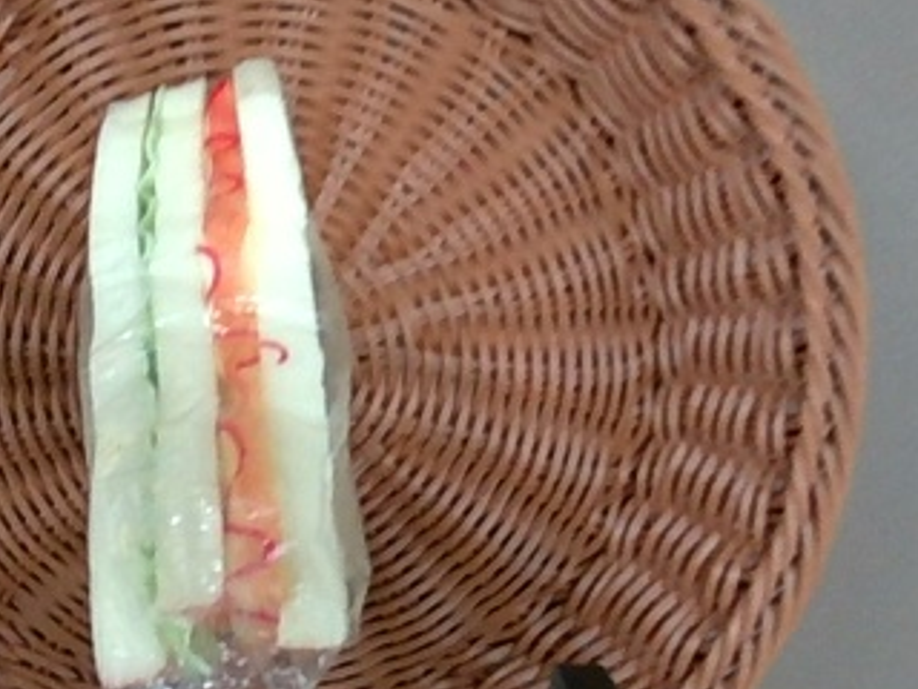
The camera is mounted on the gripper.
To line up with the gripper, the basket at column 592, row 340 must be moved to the left in this image.
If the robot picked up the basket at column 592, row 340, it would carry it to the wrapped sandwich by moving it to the left in the frame.
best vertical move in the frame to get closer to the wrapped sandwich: up
